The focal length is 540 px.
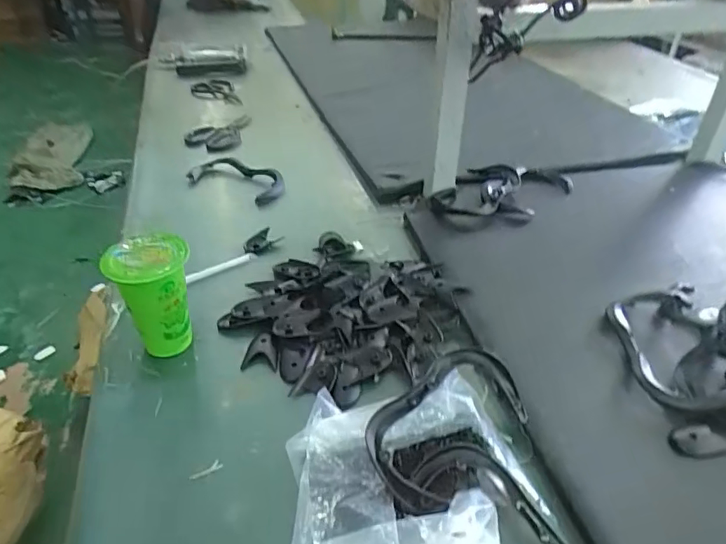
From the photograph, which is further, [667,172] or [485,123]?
[485,123]

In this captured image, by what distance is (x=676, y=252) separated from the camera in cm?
80.0

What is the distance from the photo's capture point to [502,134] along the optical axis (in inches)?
47.52

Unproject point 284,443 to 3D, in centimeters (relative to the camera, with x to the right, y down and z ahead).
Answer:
(-7.8, 17.0, 53.3)

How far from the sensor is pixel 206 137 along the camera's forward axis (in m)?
1.077

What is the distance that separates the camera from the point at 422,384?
537 mm

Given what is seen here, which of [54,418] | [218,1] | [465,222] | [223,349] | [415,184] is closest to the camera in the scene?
[223,349]

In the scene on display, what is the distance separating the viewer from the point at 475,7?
2.369 ft

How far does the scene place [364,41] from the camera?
5.220ft

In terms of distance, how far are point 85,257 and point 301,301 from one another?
1422 millimetres

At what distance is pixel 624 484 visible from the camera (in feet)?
1.611

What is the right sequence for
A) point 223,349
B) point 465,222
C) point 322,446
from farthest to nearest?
1. point 465,222
2. point 223,349
3. point 322,446

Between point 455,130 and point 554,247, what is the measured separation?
10.06 inches

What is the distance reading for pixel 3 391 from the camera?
1.445 m

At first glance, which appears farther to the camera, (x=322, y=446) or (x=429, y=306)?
(x=429, y=306)

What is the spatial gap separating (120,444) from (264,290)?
261 millimetres

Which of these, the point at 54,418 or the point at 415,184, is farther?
the point at 54,418

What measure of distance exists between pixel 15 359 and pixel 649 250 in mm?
1617

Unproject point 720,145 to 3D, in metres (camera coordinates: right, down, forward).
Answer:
(0.680, -0.240, 1.020)

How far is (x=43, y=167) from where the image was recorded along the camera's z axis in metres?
2.167

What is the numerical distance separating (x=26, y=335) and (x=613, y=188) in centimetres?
162.0

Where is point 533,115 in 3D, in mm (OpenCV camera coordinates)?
(392, -360, 1232)

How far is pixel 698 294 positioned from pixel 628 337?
185mm
